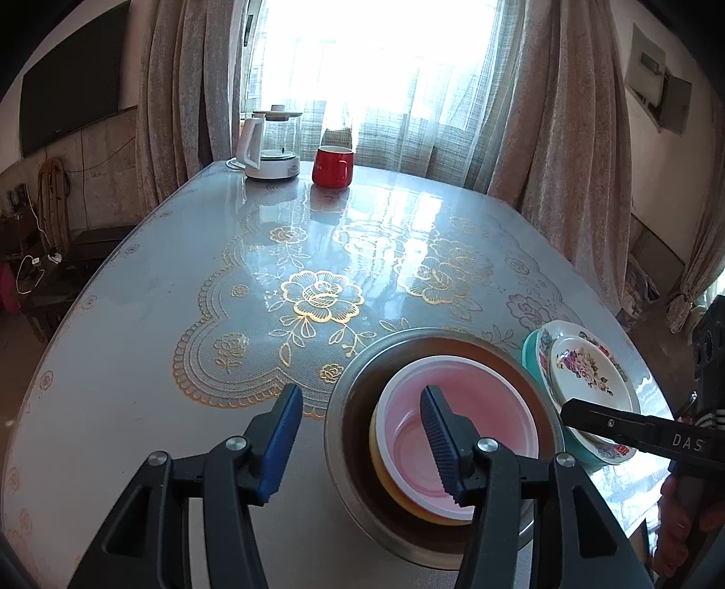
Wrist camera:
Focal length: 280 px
pixel (374, 85) or pixel (571, 250) in front = Pixel (374, 85).
distance from camera to pixel (291, 179) = 58.2 centimetres.
farther item, pixel (347, 392) vs pixel (549, 318) = Pixel (549, 318).
pixel (524, 229)-pixel (367, 525) closer to camera = Pixel (367, 525).
